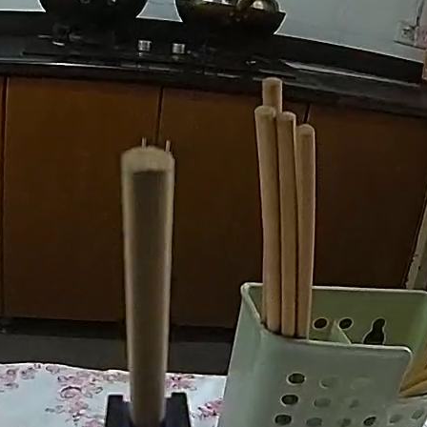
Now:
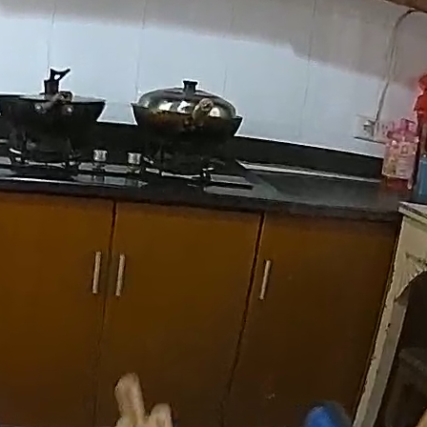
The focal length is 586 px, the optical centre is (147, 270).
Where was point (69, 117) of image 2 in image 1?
[113, 8]
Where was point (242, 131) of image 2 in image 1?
[284, 29]
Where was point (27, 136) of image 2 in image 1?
[70, 29]
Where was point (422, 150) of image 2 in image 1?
out of view
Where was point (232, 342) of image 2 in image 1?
hidden
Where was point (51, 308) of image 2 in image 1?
[97, 195]
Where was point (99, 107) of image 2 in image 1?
out of view
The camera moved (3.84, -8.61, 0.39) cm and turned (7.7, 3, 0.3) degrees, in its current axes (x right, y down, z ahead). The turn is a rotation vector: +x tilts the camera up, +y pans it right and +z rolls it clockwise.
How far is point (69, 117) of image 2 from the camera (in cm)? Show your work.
Match in image 1: (113, 8)
Lens distortion: too large to triangulate
Estimated depth ≈ 150.6 cm
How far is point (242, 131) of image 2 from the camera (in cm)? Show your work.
Match in image 1: (284, 29)
Lens distortion: too large to triangulate
Estimated depth ≈ 196.5 cm
